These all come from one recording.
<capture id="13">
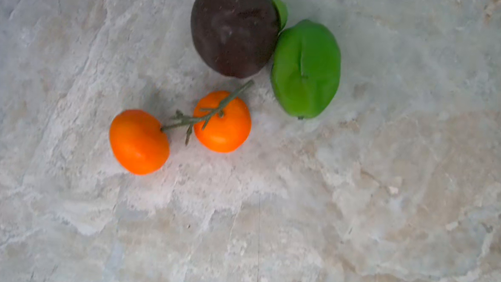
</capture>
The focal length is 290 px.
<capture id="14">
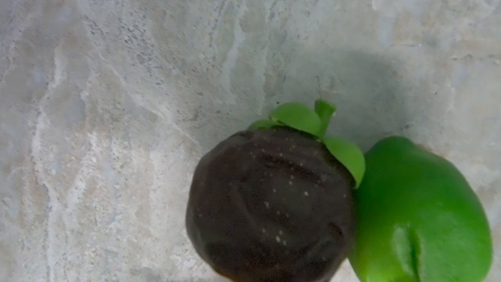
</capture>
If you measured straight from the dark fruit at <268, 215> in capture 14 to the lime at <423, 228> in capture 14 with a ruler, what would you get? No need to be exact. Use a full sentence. The dark fruit at <268, 215> in capture 14 and the lime at <423, 228> in capture 14 are 54 mm apart.
